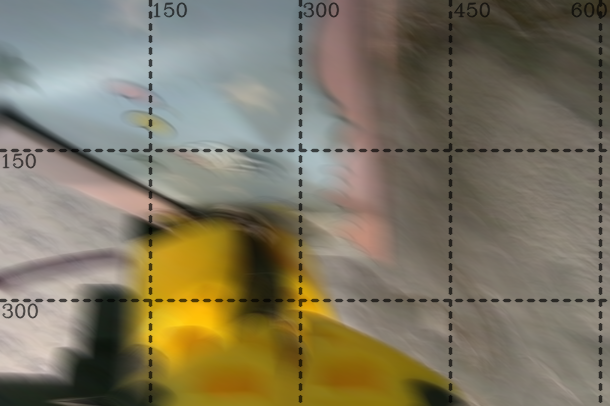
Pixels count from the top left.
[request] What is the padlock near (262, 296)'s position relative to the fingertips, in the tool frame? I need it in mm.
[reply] 7 mm to the left / 6 mm up / 8 mm forward
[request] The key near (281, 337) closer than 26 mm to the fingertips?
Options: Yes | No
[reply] Yes
